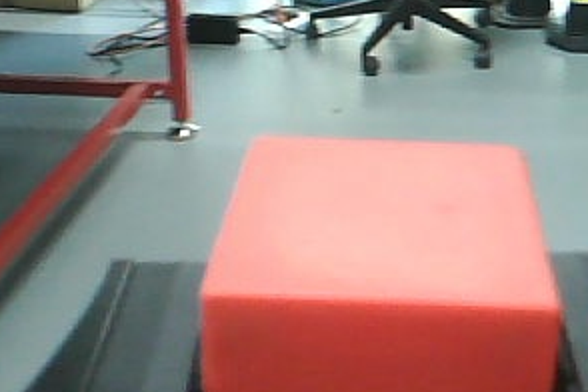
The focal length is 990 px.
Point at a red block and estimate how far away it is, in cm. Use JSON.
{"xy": [381, 307], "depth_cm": 8.7}
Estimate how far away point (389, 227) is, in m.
0.095
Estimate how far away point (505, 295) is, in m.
0.089
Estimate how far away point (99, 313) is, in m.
0.097
